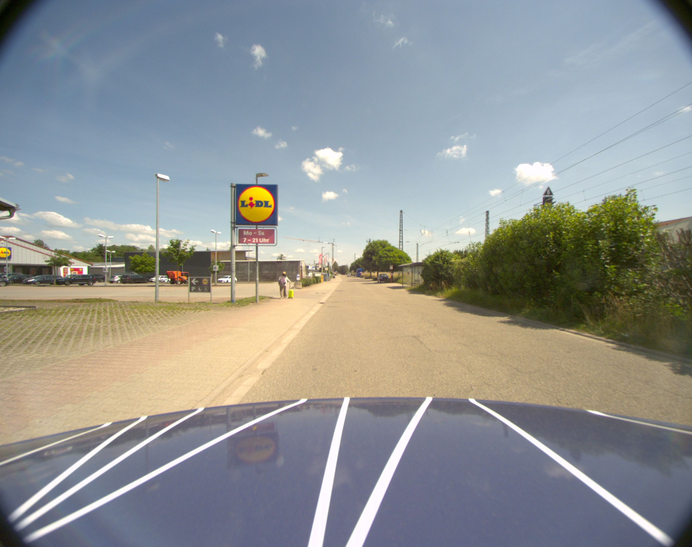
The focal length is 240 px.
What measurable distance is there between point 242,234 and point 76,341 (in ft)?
23.0

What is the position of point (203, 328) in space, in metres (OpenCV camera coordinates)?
(-4.22, 1.53, 7.14)

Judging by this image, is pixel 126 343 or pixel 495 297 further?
pixel 495 297

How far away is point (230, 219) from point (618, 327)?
13.5 meters

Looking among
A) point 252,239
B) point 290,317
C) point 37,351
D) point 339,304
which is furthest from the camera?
point 339,304

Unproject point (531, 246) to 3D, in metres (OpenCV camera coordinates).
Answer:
(6.37, -1.02, 8.40)

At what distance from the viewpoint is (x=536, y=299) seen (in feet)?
27.5

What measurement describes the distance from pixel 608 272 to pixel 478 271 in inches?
252

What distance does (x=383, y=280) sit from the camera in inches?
1648

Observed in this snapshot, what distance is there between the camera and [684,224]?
36780 mm

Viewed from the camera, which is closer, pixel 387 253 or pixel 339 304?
pixel 339 304

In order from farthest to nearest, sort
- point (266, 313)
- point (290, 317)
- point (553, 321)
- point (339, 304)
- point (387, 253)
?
point (387, 253) → point (339, 304) → point (266, 313) → point (290, 317) → point (553, 321)

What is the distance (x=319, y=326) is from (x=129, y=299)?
15.9 metres

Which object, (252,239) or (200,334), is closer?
(200,334)

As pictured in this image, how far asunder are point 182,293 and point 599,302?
24093 millimetres

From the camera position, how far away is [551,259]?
774cm

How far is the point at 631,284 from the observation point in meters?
5.77

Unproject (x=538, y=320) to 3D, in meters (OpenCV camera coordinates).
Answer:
(5.78, 1.33, 7.35)

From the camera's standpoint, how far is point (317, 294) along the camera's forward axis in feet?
64.0

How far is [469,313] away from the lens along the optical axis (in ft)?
32.0

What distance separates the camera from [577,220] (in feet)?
25.7

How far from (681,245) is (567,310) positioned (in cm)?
271

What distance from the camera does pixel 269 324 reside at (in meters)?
7.89
